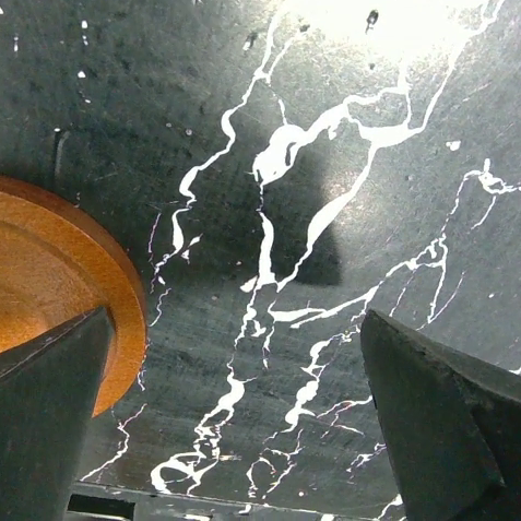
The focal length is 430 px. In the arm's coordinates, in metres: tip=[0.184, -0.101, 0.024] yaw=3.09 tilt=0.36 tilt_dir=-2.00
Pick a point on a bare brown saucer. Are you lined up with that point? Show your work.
Bare brown saucer: at (2, 261)
Spot straight below the gripper: (229, 295)
Error right in the image ~ -0.072 m
Error up in the image ~ 0.024 m
Image right, in the arm's axes = (cos(yaw), sin(yaw)) = (cos(3.09), sin(3.09)) = (-0.999, 0.052)
Image up, in the arm's axes = (-sin(yaw), cos(yaw)) = (-0.052, -0.999)
Move = error right * image right + error up * image up = -0.072 * (-0.999, 0.052) + 0.024 * (-0.052, -0.999) = (0.071, -0.028) m
Goal = tip + move = (0.184, -0.101) + (0.071, -0.028) = (0.255, -0.129) m
Distance to move = sqrt(0.071**2 + (-0.028)**2) = 0.076 m
Lined up (within 0.02 m)? 0.076 >= 0.02, so no
